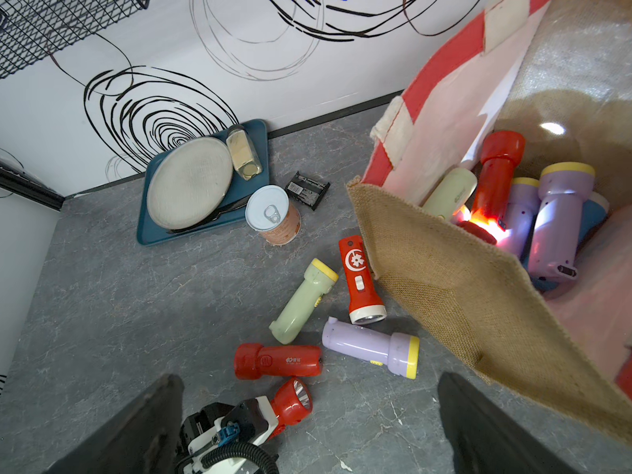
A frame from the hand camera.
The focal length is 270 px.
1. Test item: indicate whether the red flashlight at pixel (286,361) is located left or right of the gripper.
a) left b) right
a) left
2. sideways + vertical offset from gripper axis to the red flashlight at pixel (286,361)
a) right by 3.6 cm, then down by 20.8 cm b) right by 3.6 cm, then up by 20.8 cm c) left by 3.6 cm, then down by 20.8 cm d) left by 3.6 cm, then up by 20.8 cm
c) left by 3.6 cm, then down by 20.8 cm
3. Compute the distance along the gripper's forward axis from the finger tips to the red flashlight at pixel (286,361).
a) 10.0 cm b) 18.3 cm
b) 18.3 cm
